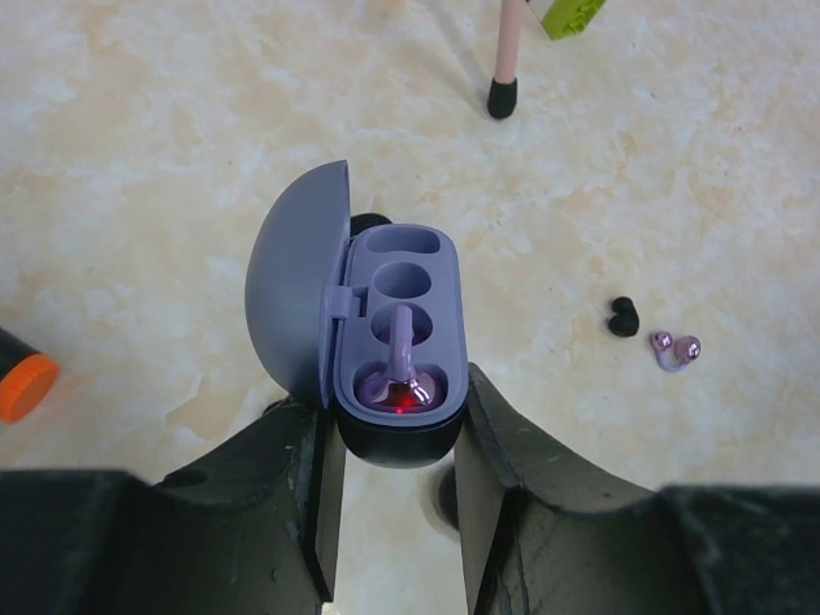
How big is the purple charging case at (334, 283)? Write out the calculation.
Actual size ~ 5.4 cm
Edge pixels: (265, 219), (464, 404)
Apparent size = sqrt((464 - 265)**2 + (404 - 219)**2) = 272 px
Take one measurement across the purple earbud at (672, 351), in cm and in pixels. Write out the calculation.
Actual size ~ 3.0 cm
Edge pixels: (656, 351), (699, 351)
Apparent size = 699 - 656 = 43 px
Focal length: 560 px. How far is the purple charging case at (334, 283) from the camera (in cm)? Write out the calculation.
Depth = focal length * actual size / apparent size = 560 * 5.4 / 272 = 11.1 cm
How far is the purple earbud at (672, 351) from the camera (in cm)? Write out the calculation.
Depth = focal length * actual size / apparent size = 560 * 3.0 / 43 = 39.1 cm
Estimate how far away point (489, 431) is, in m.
0.095
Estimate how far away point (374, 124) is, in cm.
36.7
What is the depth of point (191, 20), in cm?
35.6
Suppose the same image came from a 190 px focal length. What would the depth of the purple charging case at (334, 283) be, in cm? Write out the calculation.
Depth = focal length * actual size / apparent size = 190 * 5.4 / 272 = 3.8 cm
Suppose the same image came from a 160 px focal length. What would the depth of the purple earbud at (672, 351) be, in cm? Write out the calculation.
Depth = focal length * actual size / apparent size = 160 * 3.0 / 43 = 11.2 cm
